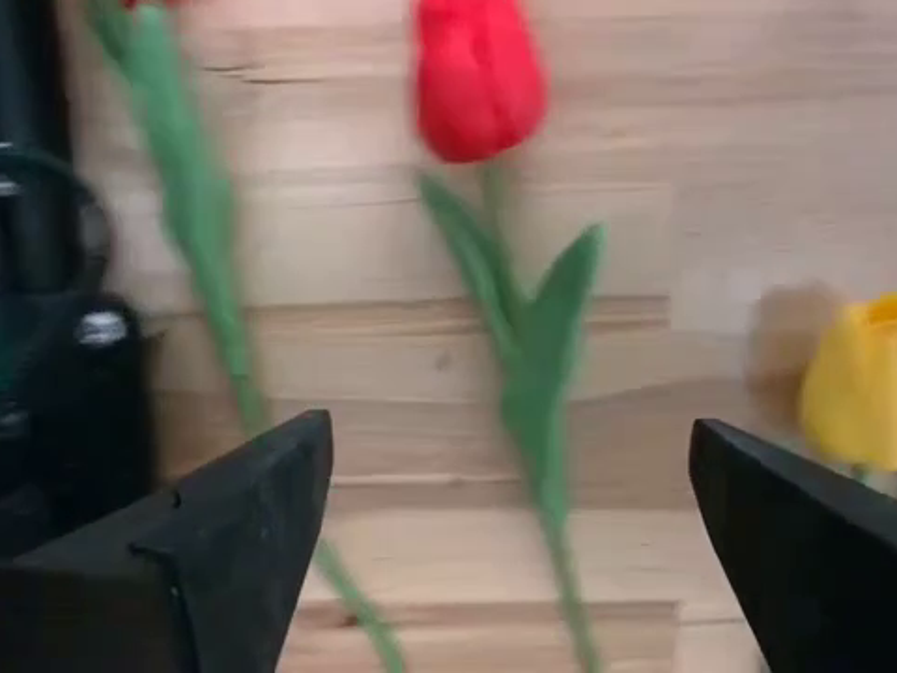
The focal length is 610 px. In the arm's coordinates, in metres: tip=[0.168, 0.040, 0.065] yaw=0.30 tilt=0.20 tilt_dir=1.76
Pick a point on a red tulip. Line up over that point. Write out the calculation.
Red tulip: at (477, 77)
Where the gripper would land: (494, 366)
Gap right in the image ≈ -0.006 m
Gap up in the image ≈ 0.075 m
Image right, in the arm's axes = (cos(yaw), sin(yaw)) = (cos(0.30), sin(0.30)) = (0.955, 0.296)
Image up, in the arm's axes = (-sin(yaw), cos(yaw)) = (-0.296, 0.955)
Move = gap right * image right + gap up * image up = -0.006 * (0.955, 0.296) + 0.075 * (-0.296, 0.955) = (-0.028, 0.070) m
New position = tip + move = (0.168, 0.040) + (-0.028, 0.070) = (0.140, 0.110) m
Length of the move = sqrt((-0.028)^2 + 0.070^2) = 0.075 m
Lined up before moving (within 0.02 m)? 0.075 >= 0.02, so no
